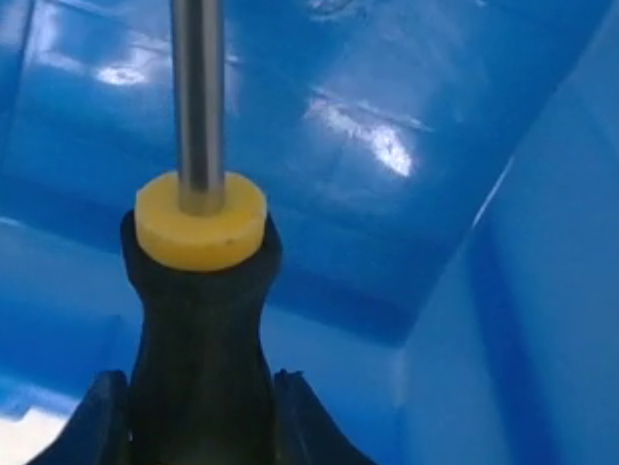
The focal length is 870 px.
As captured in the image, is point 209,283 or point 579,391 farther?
point 579,391

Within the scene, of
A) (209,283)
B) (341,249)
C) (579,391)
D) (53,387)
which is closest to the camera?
(209,283)

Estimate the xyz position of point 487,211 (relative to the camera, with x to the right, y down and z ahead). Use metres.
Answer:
(0.045, -0.005, 0.229)

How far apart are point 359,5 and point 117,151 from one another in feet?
0.235

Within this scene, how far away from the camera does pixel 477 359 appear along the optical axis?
0.674ft

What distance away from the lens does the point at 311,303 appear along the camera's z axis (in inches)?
9.67

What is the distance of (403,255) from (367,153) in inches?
1.29

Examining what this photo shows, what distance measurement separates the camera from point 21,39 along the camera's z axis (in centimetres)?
19.9

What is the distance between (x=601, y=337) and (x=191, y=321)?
0.083m

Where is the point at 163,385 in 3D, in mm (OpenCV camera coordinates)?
(-21, 22, 121)

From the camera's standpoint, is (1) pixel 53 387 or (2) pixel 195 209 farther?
(1) pixel 53 387

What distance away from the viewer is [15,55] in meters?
0.198

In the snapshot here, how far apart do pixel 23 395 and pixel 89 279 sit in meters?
0.038

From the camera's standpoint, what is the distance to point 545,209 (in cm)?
19.9

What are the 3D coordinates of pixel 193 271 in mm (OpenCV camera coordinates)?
(-16, 5, 114)

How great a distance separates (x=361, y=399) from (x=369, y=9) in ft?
0.337

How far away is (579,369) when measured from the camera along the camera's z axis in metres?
0.164

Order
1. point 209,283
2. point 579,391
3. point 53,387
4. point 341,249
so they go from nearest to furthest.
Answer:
point 209,283 < point 579,391 < point 53,387 < point 341,249

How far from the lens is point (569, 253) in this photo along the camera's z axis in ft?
0.599

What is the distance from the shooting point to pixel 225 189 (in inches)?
4.61

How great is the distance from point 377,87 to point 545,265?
0.059m

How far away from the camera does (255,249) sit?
0.385 ft

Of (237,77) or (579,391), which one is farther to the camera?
(237,77)
